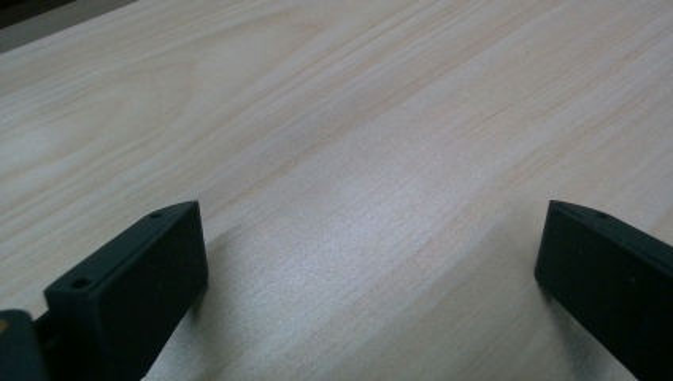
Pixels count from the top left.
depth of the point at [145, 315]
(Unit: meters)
0.071
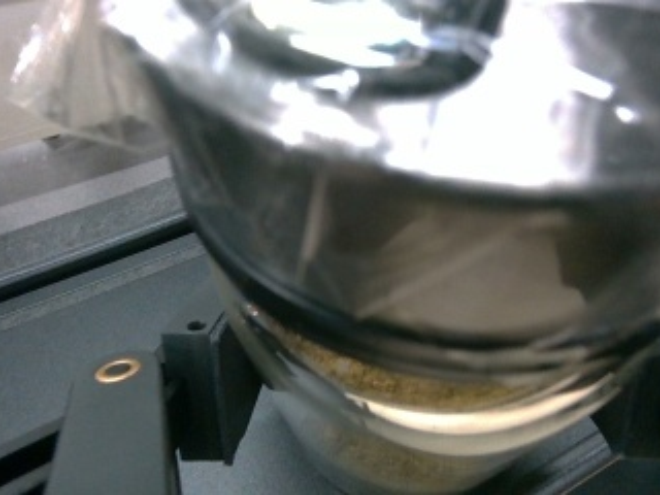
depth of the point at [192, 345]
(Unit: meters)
0.075
